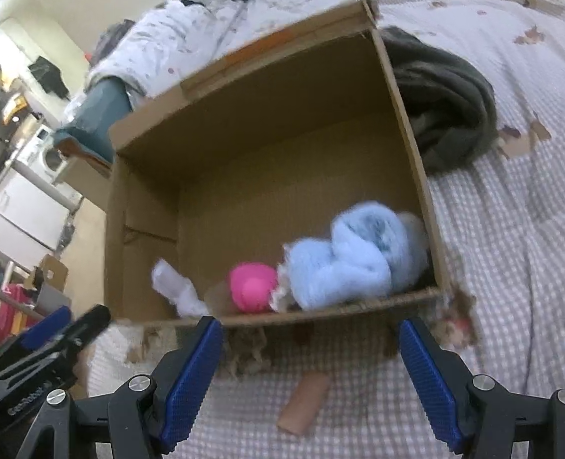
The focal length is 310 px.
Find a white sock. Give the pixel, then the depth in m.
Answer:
(174, 287), 0.297 m

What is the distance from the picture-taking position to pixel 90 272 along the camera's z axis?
1648mm

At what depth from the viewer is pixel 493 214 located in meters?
0.21

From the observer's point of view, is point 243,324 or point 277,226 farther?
point 277,226

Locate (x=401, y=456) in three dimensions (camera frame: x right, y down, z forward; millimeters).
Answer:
(69, 137, 138)

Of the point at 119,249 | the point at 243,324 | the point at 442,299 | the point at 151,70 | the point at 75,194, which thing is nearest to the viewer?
the point at 243,324

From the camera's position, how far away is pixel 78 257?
188.5cm

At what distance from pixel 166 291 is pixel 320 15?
0.37m

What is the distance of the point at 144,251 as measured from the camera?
0.31m

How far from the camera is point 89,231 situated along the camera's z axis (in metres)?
1.99

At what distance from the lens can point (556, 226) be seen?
0.17 m

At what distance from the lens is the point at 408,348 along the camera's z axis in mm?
99

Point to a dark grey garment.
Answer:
[447, 106]

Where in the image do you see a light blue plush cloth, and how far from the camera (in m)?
(356,257), 0.169 m

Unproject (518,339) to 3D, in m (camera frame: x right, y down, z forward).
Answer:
(0.147, 0.069, 0.143)

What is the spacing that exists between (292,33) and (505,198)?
1.040 ft

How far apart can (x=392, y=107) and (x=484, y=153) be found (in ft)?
0.32

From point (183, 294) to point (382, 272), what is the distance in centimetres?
21.9

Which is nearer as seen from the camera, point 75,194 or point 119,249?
point 119,249

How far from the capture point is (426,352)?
85 millimetres

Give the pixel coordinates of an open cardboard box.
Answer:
(416, 146)

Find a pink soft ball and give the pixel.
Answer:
(254,287)
